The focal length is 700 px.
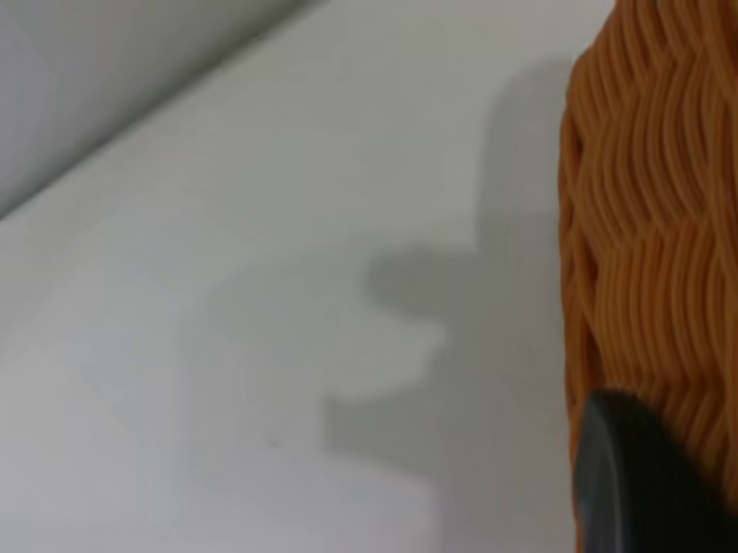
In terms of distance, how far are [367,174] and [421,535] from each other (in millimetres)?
175

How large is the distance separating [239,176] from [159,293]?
7.3cm

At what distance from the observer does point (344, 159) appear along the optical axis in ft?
1.17

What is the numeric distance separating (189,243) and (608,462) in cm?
29.7

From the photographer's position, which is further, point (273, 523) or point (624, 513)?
point (273, 523)

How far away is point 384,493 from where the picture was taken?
33.3 cm

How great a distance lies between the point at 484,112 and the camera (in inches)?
13.72

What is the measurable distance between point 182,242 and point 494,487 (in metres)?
0.20

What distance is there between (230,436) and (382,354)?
0.09m

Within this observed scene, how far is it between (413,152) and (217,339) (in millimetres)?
136

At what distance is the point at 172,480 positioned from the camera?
352mm

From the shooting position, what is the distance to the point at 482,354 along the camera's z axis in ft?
1.09

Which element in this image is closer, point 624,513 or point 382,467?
point 624,513

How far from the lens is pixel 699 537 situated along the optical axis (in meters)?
0.09

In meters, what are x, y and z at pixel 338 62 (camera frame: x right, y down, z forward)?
(-0.020, -0.115, 0.367)

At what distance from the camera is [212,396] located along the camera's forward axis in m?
0.35

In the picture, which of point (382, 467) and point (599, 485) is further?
point (382, 467)

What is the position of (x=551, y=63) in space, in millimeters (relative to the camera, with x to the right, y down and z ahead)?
(85, -108, 346)

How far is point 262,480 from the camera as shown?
1.126ft

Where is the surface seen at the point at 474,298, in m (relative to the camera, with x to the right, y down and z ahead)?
(0.047, 0.007, 0.337)

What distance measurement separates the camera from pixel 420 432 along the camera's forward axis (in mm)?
333
